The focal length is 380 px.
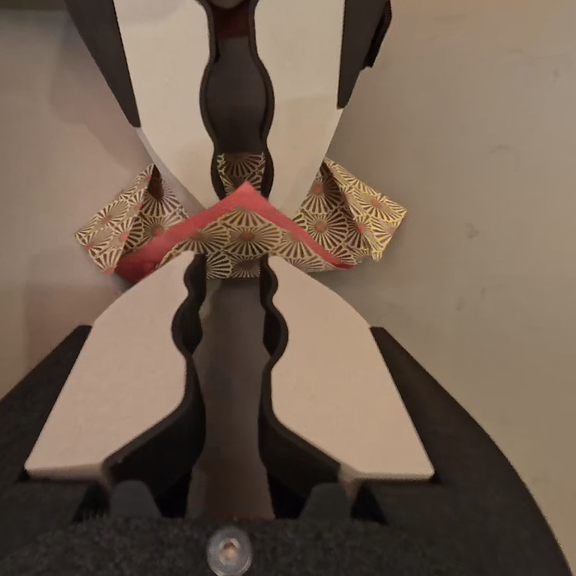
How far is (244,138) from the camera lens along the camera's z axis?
17.8 cm

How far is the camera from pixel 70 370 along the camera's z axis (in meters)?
0.074

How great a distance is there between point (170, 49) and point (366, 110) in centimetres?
10.8

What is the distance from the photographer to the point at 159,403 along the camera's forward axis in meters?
0.070

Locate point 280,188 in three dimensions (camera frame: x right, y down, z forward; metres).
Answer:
(-0.004, -0.037, 0.140)

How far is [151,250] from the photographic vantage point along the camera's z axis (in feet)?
0.450

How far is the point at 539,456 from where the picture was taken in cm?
15.8

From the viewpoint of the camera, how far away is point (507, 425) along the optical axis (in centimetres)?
16.0

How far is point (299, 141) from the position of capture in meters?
0.132

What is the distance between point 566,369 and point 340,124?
5.55 inches

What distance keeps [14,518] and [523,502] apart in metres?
0.078

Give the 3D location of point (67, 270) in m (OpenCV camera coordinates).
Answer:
(-0.095, -0.008, 0.150)

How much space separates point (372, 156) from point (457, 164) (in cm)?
3.9

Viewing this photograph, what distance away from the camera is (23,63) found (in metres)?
0.173

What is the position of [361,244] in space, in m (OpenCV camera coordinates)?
(0.029, -0.019, 0.166)

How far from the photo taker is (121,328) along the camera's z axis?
0.087 meters
